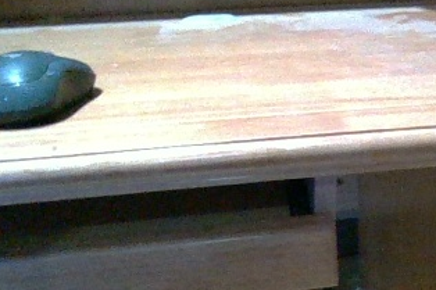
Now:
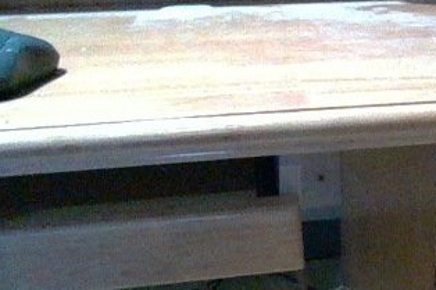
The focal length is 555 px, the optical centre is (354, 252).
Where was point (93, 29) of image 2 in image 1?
[119, 42]
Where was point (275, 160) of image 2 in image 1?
[312, 180]
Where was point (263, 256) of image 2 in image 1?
[300, 274]
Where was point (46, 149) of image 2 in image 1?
[93, 175]
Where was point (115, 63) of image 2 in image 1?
[148, 80]
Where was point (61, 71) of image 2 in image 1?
[97, 91]
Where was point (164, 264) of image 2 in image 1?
[204, 283]
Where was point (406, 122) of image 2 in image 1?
out of view
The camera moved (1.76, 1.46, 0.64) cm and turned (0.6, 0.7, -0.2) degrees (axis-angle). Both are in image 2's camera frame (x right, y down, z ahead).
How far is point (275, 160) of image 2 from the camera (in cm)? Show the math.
Same point in image 1: (312, 180)
Lens distortion: small
Corrected for the turn = (312, 180) rotated by (-0.6, -0.7, 0.2) degrees = (305, 186)
Parallax in x = 305 - 275 = 30 px
Pixels from centre = 305 - 354 = -49 px
Depth = (focal length × move right - pixels from centre × move ahead) / parallax = (555 × 1.76 - (-49) × 0.64) / 30 = (976.8 - (-31.36)) / 30 = 1008.16 / 30 = 33.6 cm
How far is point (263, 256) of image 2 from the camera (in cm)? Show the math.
Same point in image 1: (300, 274)
Lens distortion: small
Corrected for the turn = (300, 274) rotated by (-0.6, -0.7, 0.2) degrees = (293, 280)
Parallax in x = 293 - 263 = 30 px
Pixels from centre = 293 - 354 = -61 px
Depth = (focal length × move right - pixels from centre × move ahead) / parallax = (555 × 1.76 - (-61) × 0.64) / 30 = (976.8 - (-39.04)) / 30 = 1015.84 / 30 = 33.9 cm
